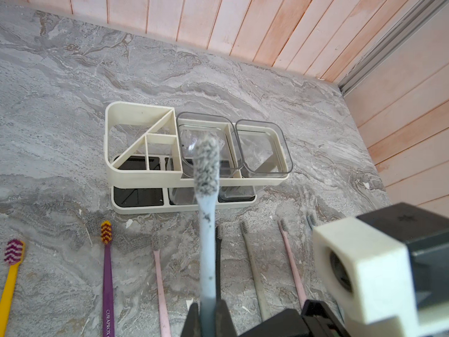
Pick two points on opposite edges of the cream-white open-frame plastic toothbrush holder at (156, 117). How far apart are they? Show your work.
True size ≈ 13.0 cm
Edge pixels: (139, 104), (155, 212)
Size in the image = √((155 - 139)² + (212 - 104)²) = 109 px
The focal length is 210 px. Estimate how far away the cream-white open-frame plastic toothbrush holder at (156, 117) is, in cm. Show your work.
Distance from the camera = focal length · true size / size in the image = 210 · 13.0 / 109 = 25.0 cm
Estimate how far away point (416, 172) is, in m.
0.53
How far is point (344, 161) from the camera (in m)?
0.50
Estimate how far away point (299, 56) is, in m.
0.57
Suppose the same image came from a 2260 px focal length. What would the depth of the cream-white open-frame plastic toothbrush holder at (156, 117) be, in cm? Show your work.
Distance from the camera = focal length · true size / size in the image = 2260 · 13.0 / 109 = 269.5 cm
